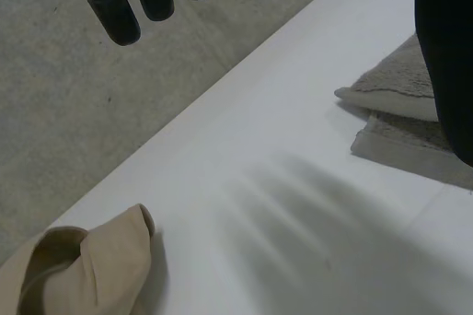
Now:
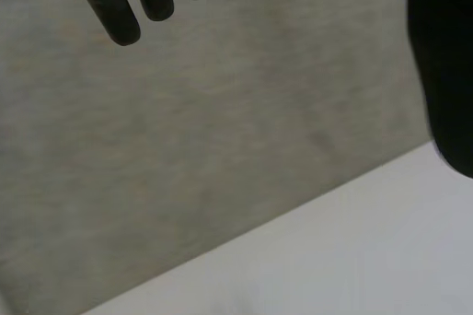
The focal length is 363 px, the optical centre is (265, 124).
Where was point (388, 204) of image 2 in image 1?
[279, 57]
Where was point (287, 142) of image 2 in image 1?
[173, 28]
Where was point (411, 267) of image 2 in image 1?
[288, 99]
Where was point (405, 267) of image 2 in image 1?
[283, 101]
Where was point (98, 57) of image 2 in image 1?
out of view
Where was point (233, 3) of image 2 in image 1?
out of view
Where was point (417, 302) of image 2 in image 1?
[287, 123]
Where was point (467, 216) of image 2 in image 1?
[339, 41]
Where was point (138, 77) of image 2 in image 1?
out of view
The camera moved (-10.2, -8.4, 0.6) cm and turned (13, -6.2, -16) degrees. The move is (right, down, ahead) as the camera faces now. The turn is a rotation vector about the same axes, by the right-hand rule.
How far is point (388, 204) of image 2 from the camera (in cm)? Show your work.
Match in image 1: (279, 57)
Lens distortion: small
With the camera's turn undone = (279, 57) rotated by (-13, 6.2, 16) degrees = (324, 151)
Parallax in x = 324 − 388 = -64 px
Pixels from centre = 324 − 265 = 59 px
Depth = (focal length × move right − pixels from centre × move ahead) ÷ parallax = (363 × (-10.2) − 59 × 0.6) ÷ (-64) = (-3702.6 − 35.4) ÷ (-64) = -3738 ÷ (-64) = 58.4 cm
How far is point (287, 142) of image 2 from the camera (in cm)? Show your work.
Match in image 1: (173, 28)
Lens distortion: small
With the camera's turn undone = (173, 28) rotated by (-13, 6.2, 16) degrees = (233, 98)
Parallax in x = 233 − 287 = -54 px
Pixels from centre = 233 − 265 = -32 px
Depth = (focal length × move right − pixels from centre × move ahead) ÷ parallax = (363 × (-10.2) − (-32) × 0.6) ÷ (-54) = (-3702.6 − (-19.2)) ÷ (-54) = -3683.4 ÷ (-54) = 68.2 cm
